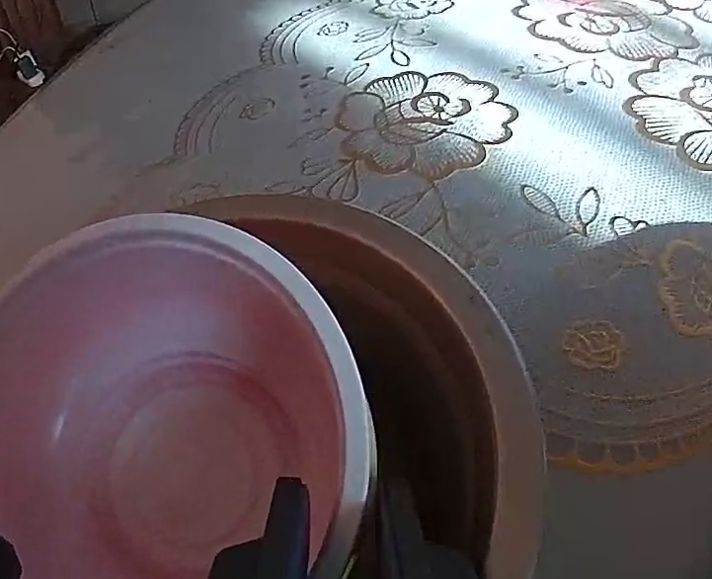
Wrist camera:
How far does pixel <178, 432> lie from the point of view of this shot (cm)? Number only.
17.0
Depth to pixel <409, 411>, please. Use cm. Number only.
14.7
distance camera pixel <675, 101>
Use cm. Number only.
25.9
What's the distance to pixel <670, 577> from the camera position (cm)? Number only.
13.4
